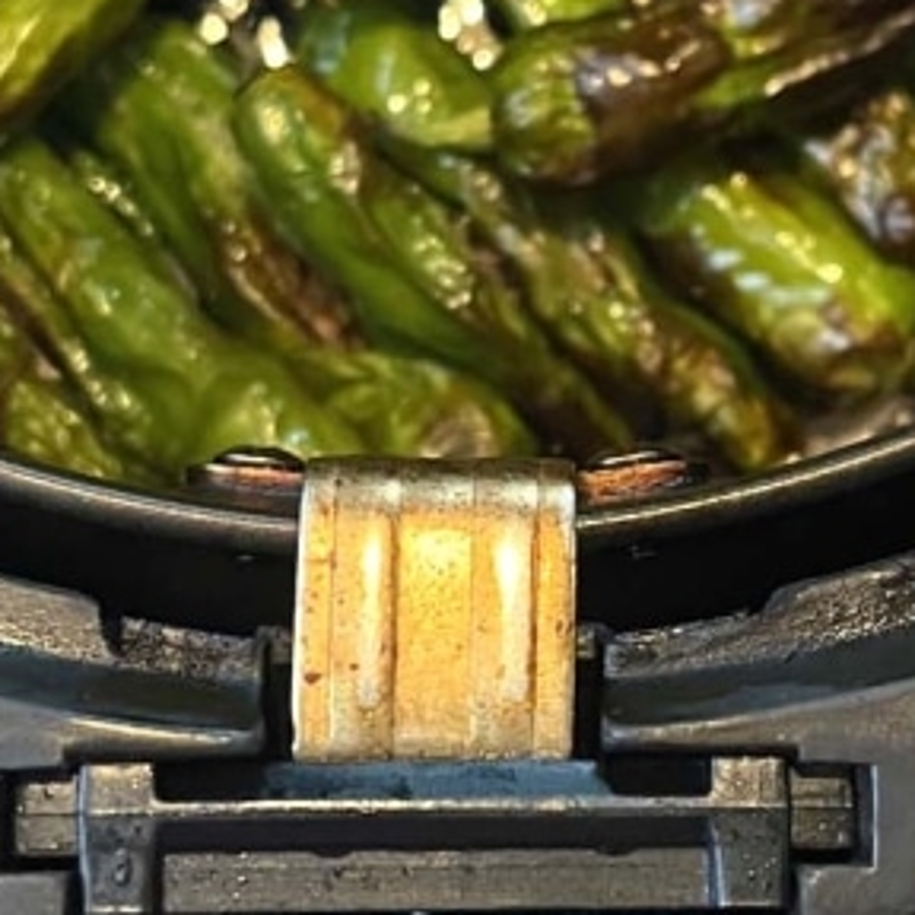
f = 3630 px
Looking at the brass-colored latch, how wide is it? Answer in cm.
Close to 2.3 centimeters.
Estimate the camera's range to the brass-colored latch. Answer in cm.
It's roughly 28.9 centimeters from the lens.
